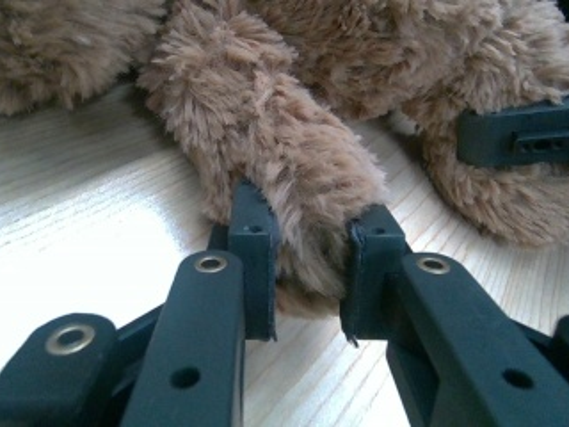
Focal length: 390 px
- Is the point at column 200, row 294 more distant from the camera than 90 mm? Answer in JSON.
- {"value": false}
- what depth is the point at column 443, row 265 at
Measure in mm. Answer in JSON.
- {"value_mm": 75}
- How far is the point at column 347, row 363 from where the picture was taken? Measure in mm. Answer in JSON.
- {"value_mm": 124}
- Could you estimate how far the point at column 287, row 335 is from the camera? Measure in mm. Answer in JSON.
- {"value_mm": 121}
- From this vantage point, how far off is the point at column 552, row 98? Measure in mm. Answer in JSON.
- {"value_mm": 150}
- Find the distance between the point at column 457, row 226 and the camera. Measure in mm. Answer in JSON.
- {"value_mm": 179}
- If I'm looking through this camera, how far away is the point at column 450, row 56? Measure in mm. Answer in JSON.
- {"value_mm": 149}
